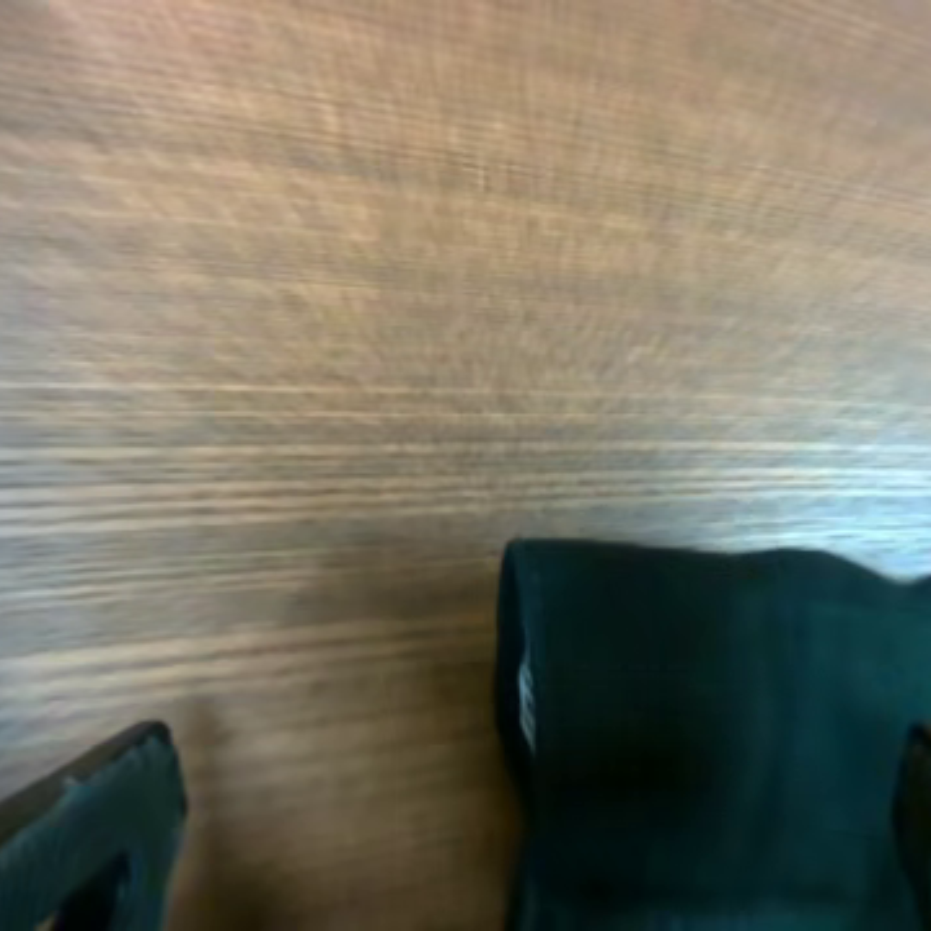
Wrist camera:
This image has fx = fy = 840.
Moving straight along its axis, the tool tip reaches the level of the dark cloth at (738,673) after 43 mm.
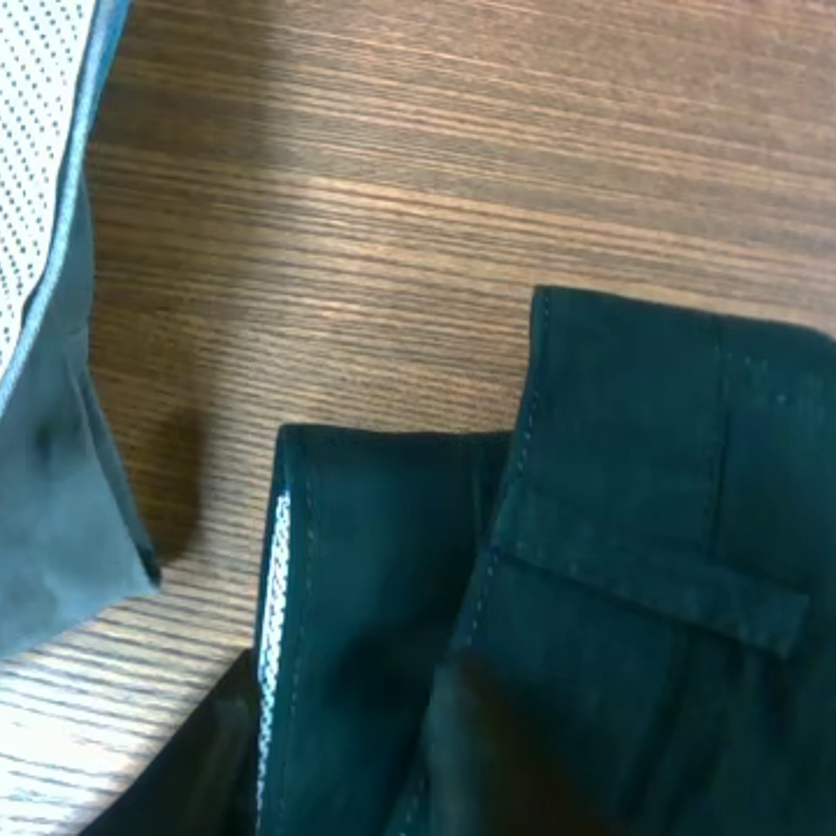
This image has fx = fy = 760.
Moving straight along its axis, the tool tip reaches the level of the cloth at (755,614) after 39 mm.
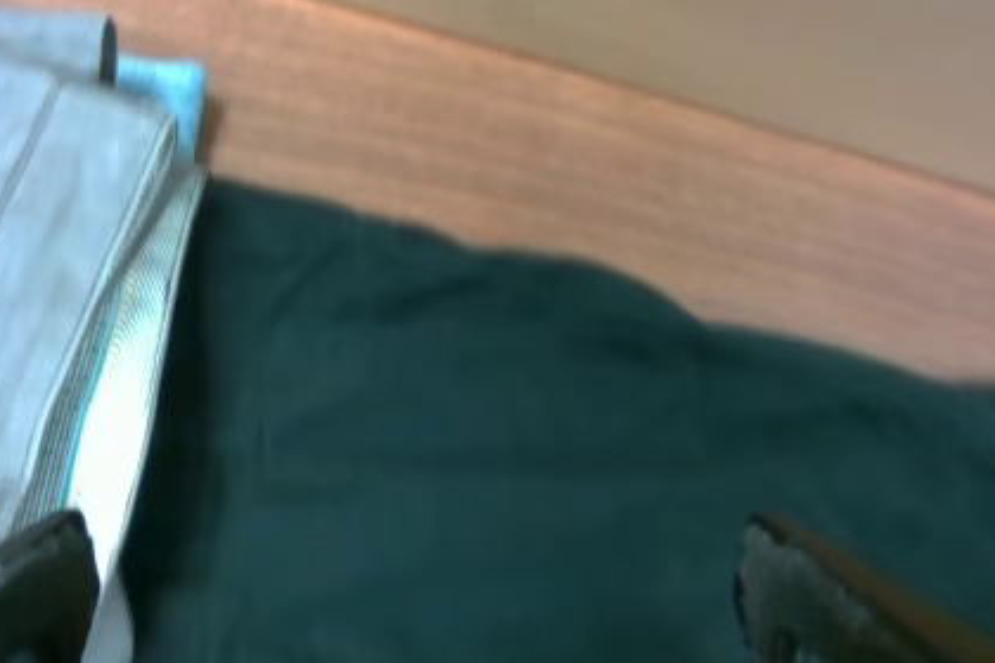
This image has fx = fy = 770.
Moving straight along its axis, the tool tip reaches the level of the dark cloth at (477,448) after 207 mm.
